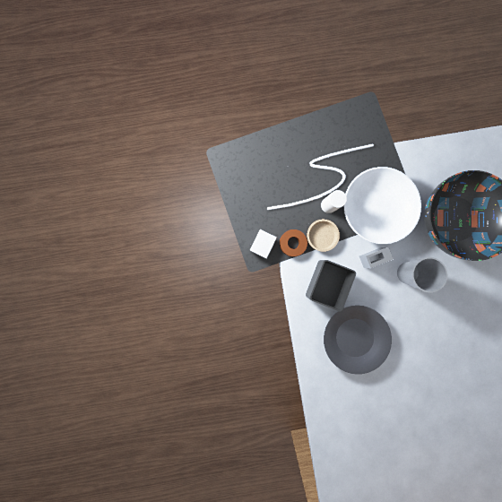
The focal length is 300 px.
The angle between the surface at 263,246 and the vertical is 90 deg.
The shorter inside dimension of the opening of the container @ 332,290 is 8 centimetres.
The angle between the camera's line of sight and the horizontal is 88 deg.
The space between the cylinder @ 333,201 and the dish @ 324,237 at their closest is 2 centimetres.
